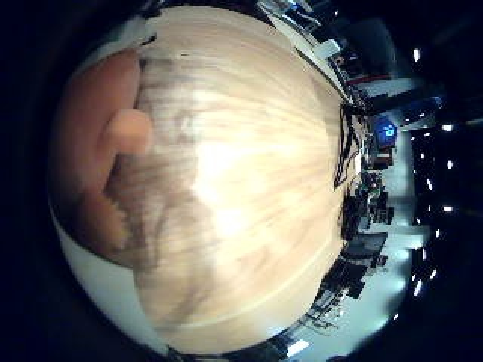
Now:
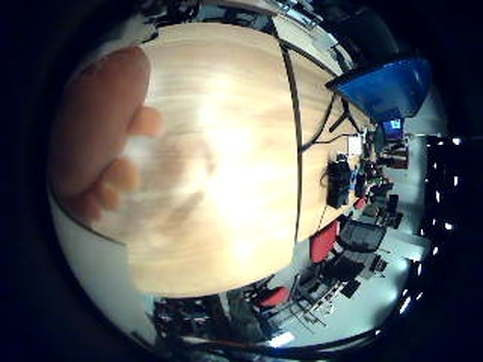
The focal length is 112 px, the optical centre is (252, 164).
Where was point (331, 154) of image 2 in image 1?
[346, 188]
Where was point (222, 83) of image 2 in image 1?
[207, 109]
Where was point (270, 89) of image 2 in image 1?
[304, 121]
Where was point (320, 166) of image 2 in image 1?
[338, 206]
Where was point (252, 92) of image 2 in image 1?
[281, 131]
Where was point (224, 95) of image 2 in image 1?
[215, 150]
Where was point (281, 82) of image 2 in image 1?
[312, 105]
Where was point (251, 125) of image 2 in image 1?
[284, 214]
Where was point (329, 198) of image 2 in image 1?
[344, 234]
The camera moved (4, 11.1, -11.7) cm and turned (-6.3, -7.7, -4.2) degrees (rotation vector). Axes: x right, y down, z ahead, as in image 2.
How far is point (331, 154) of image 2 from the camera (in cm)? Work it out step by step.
In image 1: (346, 188)
Lens distortion: too large to triangulate
Depth by eye ≈ 39.7 cm
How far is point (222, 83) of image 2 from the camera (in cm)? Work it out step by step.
In image 1: (207, 109)
Lens distortion: too large to triangulate
Depth by eye ≈ 18.0 cm
